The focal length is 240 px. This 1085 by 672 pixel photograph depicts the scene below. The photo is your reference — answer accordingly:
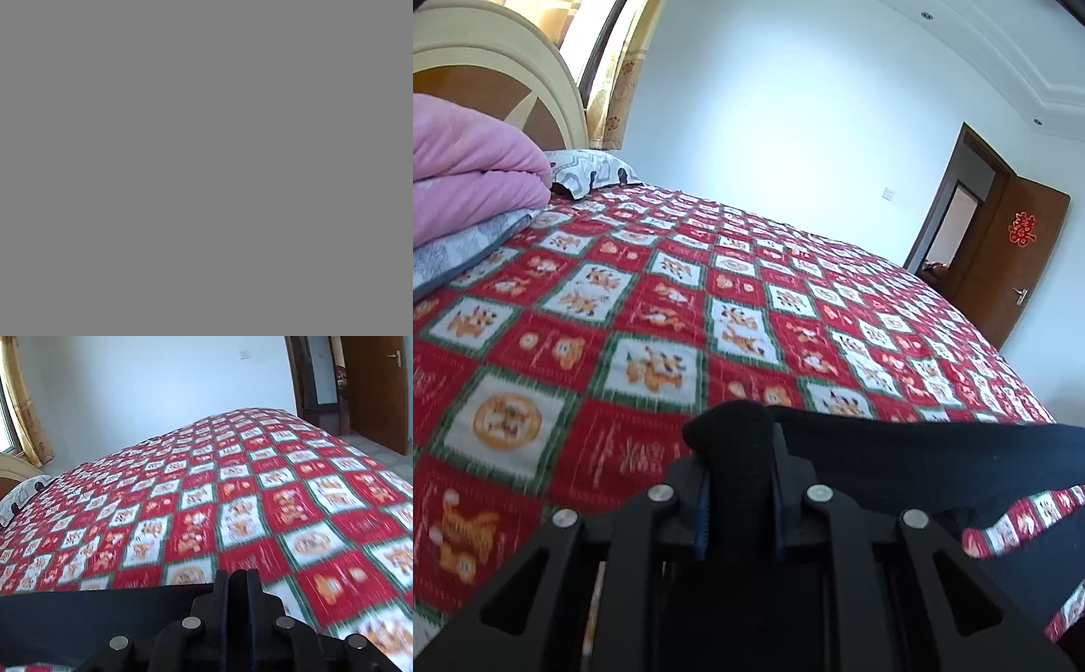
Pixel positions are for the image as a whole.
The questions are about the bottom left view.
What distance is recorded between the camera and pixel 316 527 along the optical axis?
34.5cm

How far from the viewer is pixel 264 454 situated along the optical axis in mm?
682

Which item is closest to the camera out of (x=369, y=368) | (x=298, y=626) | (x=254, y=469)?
(x=298, y=626)

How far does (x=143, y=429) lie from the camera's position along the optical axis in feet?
7.353

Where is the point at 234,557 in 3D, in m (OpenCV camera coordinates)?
(0.043, 0.081, 0.355)

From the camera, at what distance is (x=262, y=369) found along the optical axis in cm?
200.5

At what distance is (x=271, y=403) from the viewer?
2170mm

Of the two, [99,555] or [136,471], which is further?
[136,471]

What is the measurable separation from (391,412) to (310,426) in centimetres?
166.2

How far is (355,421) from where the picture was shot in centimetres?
232.7

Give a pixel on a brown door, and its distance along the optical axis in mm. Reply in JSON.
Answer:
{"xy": [370, 354], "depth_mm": 1552}

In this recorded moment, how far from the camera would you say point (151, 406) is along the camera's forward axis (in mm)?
2140

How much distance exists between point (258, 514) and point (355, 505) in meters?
0.183

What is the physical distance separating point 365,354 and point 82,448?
311.7 centimetres

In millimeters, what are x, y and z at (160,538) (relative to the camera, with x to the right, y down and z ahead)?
(-93, 67, 462)

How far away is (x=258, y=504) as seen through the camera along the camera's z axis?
1.529 feet

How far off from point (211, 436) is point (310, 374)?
3.331 m

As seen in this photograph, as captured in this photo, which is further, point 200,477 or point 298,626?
point 200,477
